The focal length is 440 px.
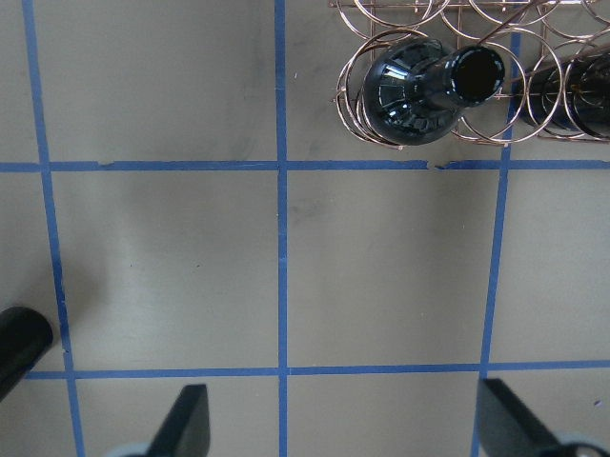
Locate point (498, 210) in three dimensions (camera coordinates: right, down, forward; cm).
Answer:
(20.5, -1.6, 48.2)

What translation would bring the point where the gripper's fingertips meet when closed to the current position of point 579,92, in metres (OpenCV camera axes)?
(0.197, -0.163, 0.180)

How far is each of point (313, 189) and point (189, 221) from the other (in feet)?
0.45

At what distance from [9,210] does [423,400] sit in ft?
1.68

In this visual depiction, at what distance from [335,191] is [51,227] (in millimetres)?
304

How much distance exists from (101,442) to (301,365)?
0.853ft

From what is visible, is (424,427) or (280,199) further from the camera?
(424,427)

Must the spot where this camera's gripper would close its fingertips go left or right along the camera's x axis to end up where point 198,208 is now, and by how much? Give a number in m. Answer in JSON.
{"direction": "left", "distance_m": 0.130}

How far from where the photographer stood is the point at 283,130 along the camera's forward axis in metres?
0.46

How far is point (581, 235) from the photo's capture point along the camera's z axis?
0.49m

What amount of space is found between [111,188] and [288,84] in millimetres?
214

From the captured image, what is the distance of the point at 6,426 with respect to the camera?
1.698ft

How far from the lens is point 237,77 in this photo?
1.450 feet

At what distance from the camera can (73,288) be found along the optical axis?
484mm

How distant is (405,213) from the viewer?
1.571 ft

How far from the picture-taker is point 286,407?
52.5 centimetres

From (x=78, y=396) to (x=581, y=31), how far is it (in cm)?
67.9

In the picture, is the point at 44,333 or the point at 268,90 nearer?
the point at 268,90

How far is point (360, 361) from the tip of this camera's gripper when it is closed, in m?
0.37

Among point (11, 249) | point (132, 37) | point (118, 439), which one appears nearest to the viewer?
point (132, 37)

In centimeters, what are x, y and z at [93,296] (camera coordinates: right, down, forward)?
(-24.0, 7.8, 48.7)

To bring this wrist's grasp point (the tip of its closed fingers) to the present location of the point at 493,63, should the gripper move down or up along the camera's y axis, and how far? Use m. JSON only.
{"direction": "up", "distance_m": 0.136}

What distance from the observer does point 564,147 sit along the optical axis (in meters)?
0.47

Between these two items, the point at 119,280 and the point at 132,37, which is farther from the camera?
the point at 119,280

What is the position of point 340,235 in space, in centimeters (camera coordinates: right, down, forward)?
(3.3, 1.1, 48.1)

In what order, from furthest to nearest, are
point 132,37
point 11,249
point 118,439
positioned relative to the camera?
point 118,439, point 11,249, point 132,37

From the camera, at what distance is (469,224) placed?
484 millimetres
